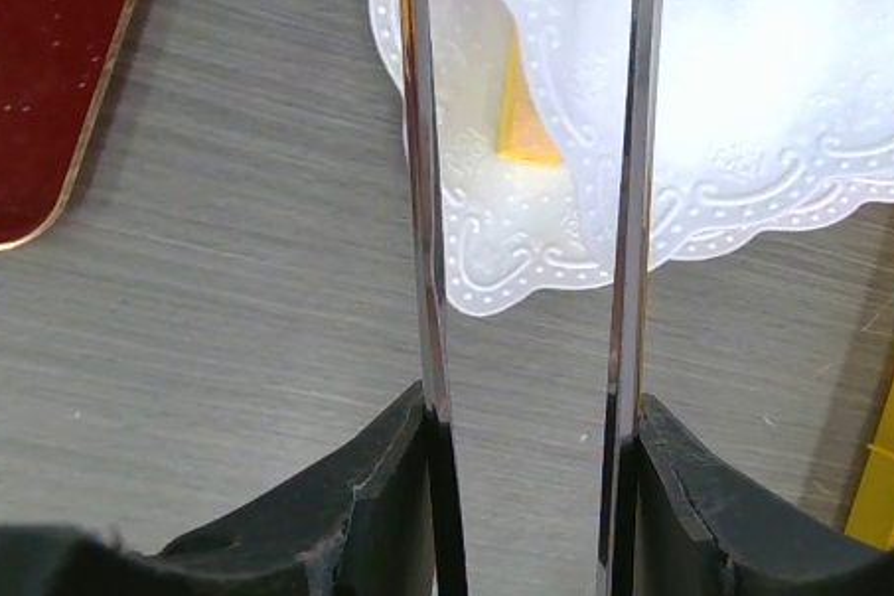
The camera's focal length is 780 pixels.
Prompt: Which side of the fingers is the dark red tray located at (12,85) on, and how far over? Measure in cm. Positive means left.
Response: +21.1

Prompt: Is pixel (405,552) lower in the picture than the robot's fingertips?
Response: yes

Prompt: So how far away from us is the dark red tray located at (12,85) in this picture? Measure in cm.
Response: 30.4

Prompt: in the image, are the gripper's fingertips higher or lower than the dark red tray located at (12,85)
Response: lower

